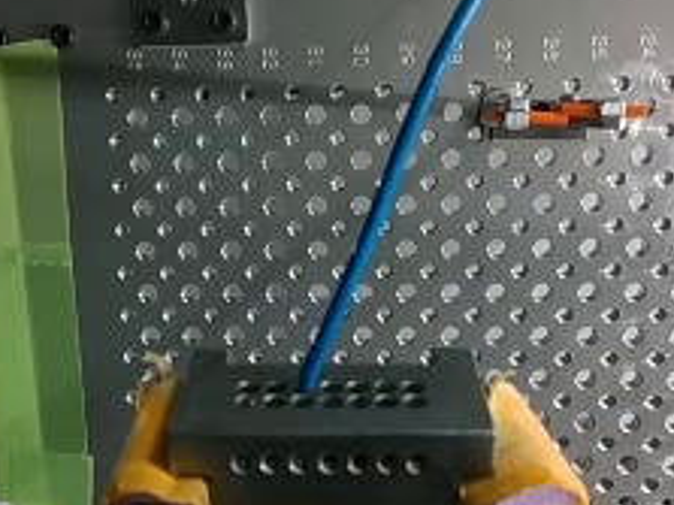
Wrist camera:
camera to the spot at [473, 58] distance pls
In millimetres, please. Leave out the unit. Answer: 395
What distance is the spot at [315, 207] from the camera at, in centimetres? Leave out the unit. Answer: 40.9
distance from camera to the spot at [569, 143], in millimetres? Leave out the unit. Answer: 398
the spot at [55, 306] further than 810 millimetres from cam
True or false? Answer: False
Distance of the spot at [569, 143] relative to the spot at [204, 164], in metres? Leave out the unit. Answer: 0.161
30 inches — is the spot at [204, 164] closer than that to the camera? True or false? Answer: True
